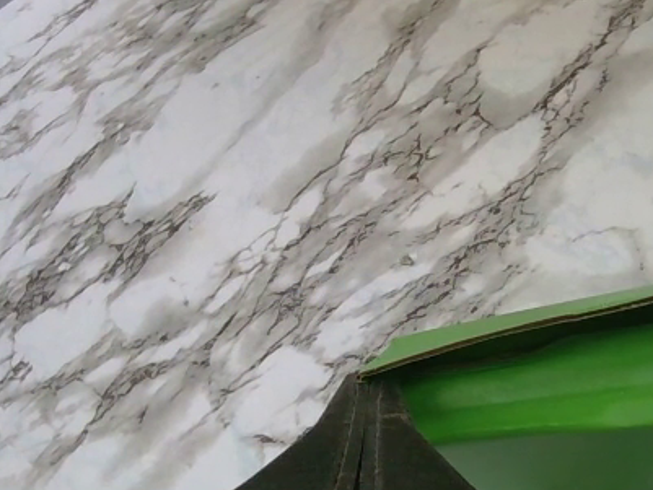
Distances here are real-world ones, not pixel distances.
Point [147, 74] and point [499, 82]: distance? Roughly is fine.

0.23 meters

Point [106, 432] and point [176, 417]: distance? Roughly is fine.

0.04 meters

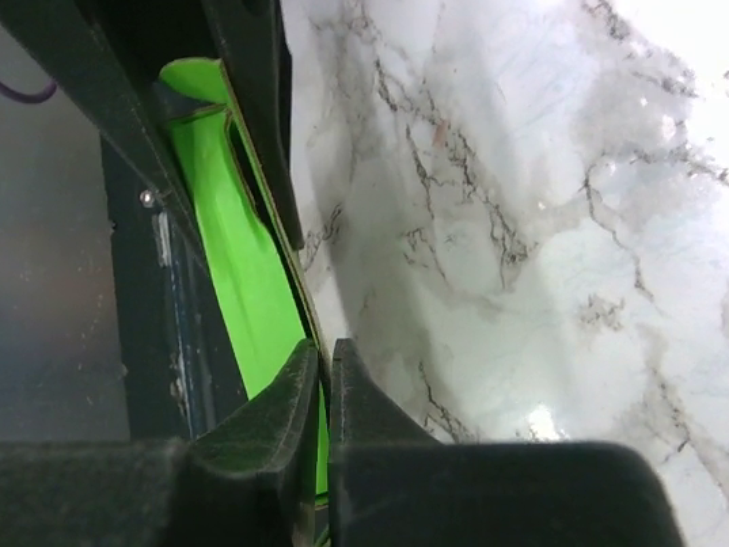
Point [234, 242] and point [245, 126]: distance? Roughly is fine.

0.03 meters

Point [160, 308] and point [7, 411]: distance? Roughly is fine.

0.22 meters

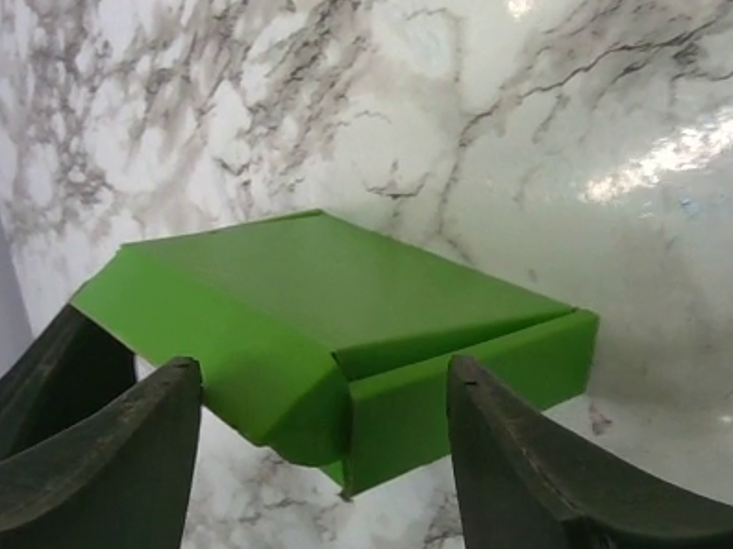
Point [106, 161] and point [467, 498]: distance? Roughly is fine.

0.40 meters

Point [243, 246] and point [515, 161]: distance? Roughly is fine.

0.09 meters

